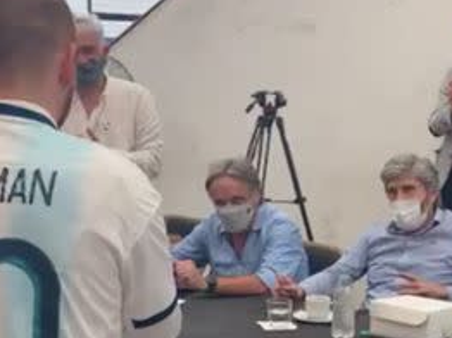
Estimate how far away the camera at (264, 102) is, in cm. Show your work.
Endpoints: (246, 106), (286, 106)
Actual span ~ 21.0 cm
Span in the image = 286 - 246 = 40 px
Focal length ~ 1120 px
Distance from the camera = focal length * actual span / span in the image = 1120 * 21.0 / 40 = 588.0 cm
